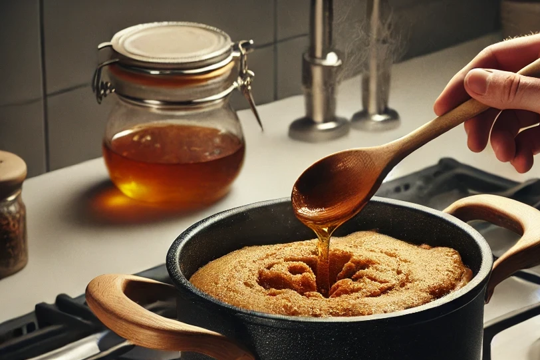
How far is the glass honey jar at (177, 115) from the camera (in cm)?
150.2
